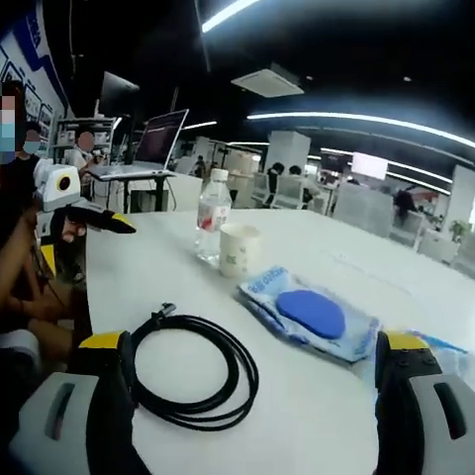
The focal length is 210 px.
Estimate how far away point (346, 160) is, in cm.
325.2
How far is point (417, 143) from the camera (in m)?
3.279
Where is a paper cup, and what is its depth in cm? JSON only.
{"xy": [240, 241], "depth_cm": 33.2}
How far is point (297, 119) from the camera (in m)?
4.569
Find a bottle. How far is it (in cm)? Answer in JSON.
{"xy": [214, 208], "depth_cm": 37.3}
